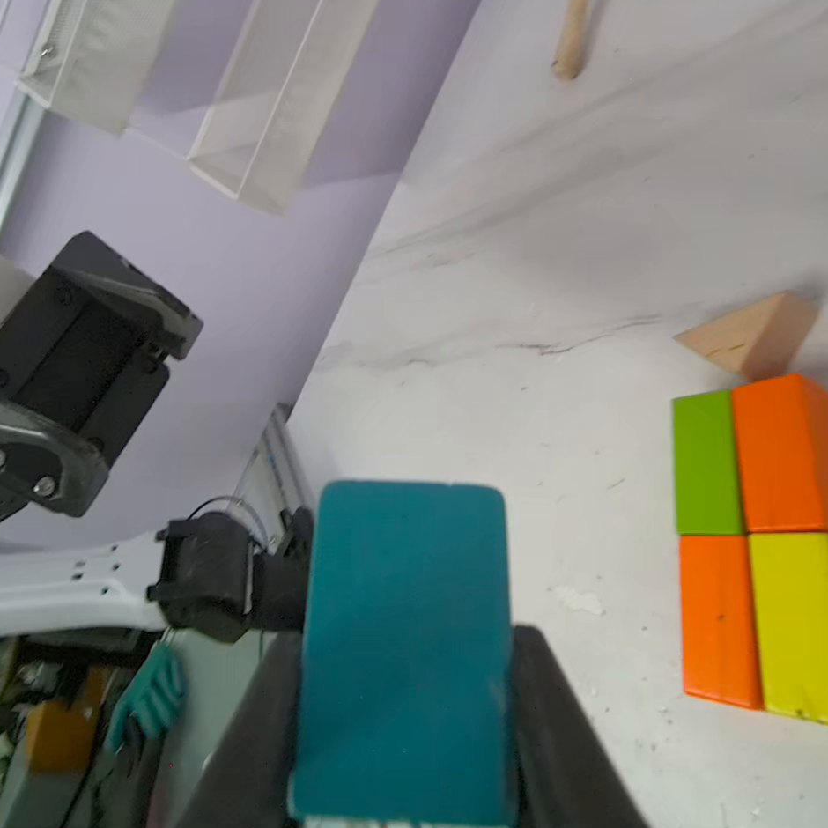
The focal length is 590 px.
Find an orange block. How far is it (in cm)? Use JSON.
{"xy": [717, 604], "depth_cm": 24.6}
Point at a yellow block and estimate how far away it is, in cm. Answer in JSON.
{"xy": [823, 674], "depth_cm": 21.0}
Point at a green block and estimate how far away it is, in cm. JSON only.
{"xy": [705, 442], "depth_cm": 27.3}
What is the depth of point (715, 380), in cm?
31.0
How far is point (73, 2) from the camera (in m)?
0.596
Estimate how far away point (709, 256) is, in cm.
33.7
